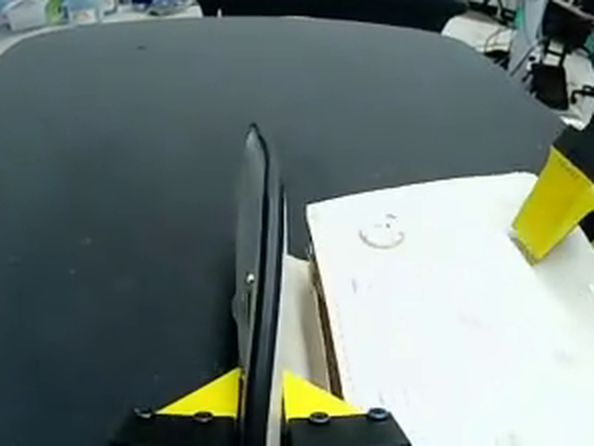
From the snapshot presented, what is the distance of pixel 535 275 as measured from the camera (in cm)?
16.5

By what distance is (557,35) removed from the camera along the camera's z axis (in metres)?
2.028

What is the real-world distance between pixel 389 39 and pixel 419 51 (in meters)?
0.054

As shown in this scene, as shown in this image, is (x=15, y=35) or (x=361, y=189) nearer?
(x=361, y=189)

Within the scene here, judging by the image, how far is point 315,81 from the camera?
41.4 cm

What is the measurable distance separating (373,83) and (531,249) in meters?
0.303

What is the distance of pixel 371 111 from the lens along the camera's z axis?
0.376 metres

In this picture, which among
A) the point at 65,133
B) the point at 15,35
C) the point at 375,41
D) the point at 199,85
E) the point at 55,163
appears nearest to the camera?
the point at 55,163

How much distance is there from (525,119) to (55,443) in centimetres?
49.7

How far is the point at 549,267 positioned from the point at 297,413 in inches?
5.44

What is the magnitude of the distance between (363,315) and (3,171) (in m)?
0.284

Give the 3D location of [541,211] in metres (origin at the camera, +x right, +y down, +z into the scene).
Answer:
(0.109, -0.005, 0.166)

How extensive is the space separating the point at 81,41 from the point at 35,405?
51.3 cm

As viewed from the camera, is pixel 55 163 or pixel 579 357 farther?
pixel 55 163

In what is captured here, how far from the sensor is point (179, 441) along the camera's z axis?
7.7cm

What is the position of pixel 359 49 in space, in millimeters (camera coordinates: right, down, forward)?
(83, -224, 512)

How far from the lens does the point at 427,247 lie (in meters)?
0.177

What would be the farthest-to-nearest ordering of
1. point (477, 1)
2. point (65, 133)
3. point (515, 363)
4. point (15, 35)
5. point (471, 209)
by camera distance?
point (477, 1) > point (15, 35) > point (65, 133) > point (471, 209) > point (515, 363)

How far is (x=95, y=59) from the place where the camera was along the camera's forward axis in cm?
43.5

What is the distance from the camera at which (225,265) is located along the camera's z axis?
22.3cm

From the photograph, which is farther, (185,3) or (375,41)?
(185,3)

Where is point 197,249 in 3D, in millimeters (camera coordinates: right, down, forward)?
(-55, 14, 229)

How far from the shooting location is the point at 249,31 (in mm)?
532
